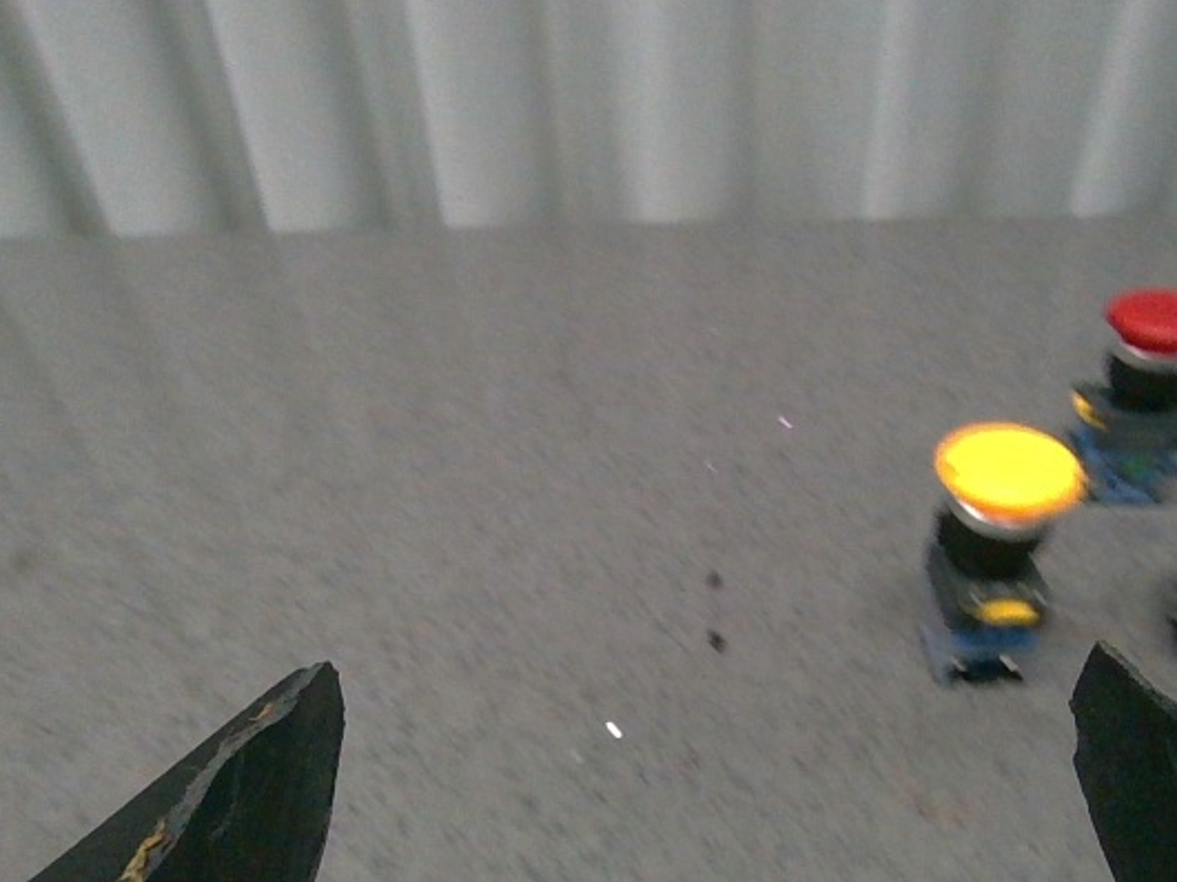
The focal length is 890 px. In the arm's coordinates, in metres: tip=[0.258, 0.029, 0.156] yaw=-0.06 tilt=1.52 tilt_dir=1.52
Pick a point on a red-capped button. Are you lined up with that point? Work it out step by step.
Red-capped button: pixel (1155, 320)
Where the gripper would land, going straight down: below the picture
Gap right in the picture ≈ 0.182 m
Gap up in the picture ≈ 0.223 m
Picture right, in the arm's axes = (cos(yaw), sin(yaw)) = (cos(-0.06), sin(-0.06)) = (0.998, -0.060)
Picture up, in the arm's axes = (-sin(yaw), cos(yaw)) = (0.060, 0.998)
Move = gap right × picture right + gap up × picture up = 0.182 × (0.998, -0.060) + 0.223 × (0.060, 0.998) = (0.195, 0.212) m
Goal = tip + move = (0.258, 0.029) + (0.195, 0.212) = (0.453, 0.241) m
Length of the move = √(0.195² + 0.212²) = 0.288 m
Lined up (within 0.02 m)? 0.288 ≥ 0.02, so no
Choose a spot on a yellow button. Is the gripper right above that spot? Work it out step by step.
Yellow button: pixel (1002, 468)
Where the gripper would land, going straight down: below the picture
Gap right in the picture ≈ 0.097 m
Gap up in the picture ≈ 0.137 m
Picture right, in the arm's axes = (cos(yaw), sin(yaw)) = (cos(-0.06), sin(-0.06)) = (0.998, -0.060)
Picture up, in the arm's axes = (-sin(yaw), cos(yaw)) = (0.060, 0.998)
Move = gap right × picture right + gap up × picture up = 0.097 × (0.998, -0.060) + 0.137 × (0.060, 0.998) = (0.105, 0.131) m
Goal = tip + move = (0.258, 0.029) + (0.105, 0.131) = (0.363, 0.160) m
Length of the move = √(0.105² + 0.131²) = 0.168 m
Lined up (within 0.02 m)? 0.168 ≥ 0.02, so no
